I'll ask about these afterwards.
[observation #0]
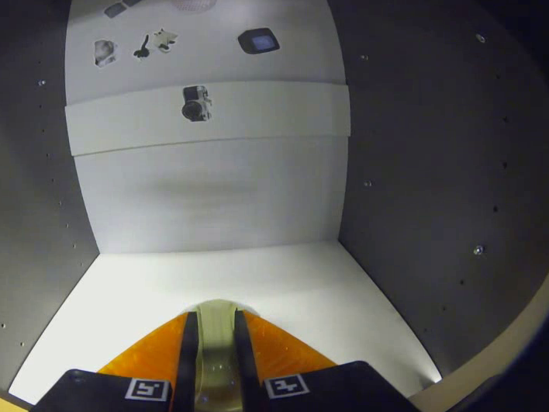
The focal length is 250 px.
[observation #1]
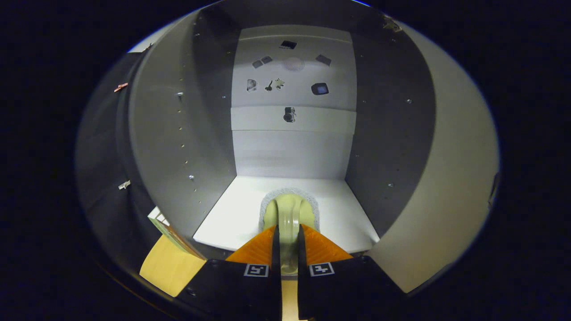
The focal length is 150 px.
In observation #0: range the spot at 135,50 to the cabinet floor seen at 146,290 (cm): 32.9
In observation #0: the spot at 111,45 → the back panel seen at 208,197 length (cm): 26.2
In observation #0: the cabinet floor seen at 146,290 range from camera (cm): 24.2
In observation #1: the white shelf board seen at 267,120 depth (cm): 38.4
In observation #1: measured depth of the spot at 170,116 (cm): 15.3
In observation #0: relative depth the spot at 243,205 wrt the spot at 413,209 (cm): 10.7
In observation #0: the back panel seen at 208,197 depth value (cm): 30.5
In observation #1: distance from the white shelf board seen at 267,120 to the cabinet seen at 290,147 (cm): 11.2
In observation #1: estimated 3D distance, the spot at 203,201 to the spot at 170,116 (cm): 20.8
